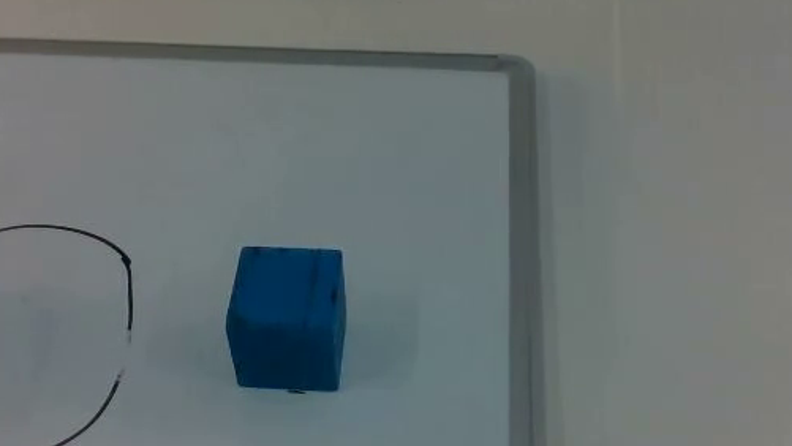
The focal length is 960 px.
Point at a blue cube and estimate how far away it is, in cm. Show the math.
Pixel: (286, 301)
Opposite edges: (283, 388), (289, 249)
Size in pixels = sqrt((289 - 283)^2 + (388 - 249)^2) = 139 px
Physical size ≈ 6.8 cm
Distance from the camera = focal length * physical size / size in pixels = 960 * 6.8 / 139 = 47.0 cm
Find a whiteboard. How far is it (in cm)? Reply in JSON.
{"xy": [76, 196], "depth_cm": 56.9}
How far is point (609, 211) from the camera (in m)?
0.561
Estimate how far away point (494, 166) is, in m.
0.581
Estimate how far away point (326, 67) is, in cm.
64.6
